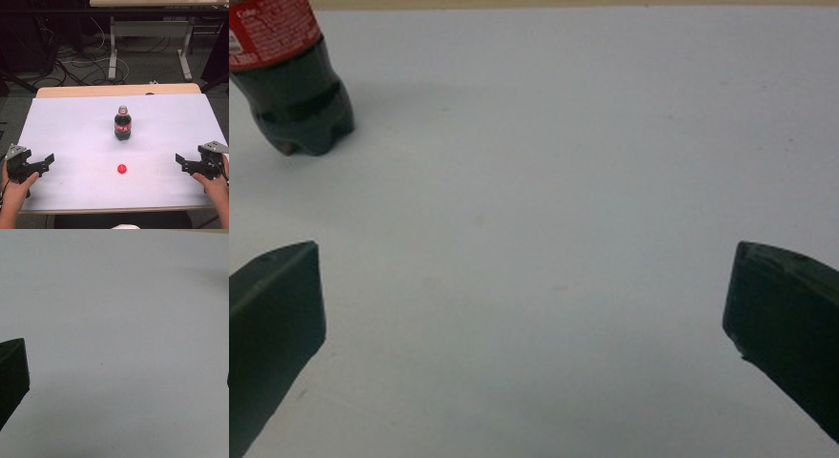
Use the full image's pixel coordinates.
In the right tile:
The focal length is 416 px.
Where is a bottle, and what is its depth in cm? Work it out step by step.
Location: (281, 77)
Edge pixels: (237, 86), (321, 34)
Size in pixels = sqrt((321 - 237)**2 + (86 - 34)**2) = 99 px
Actual size ~ 5.8 cm
Depth = focal length * actual size / size in pixels = 416 * 5.8 / 99 = 24.4 cm
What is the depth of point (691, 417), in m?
0.139
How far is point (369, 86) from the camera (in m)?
0.335
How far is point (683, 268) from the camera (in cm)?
17.8
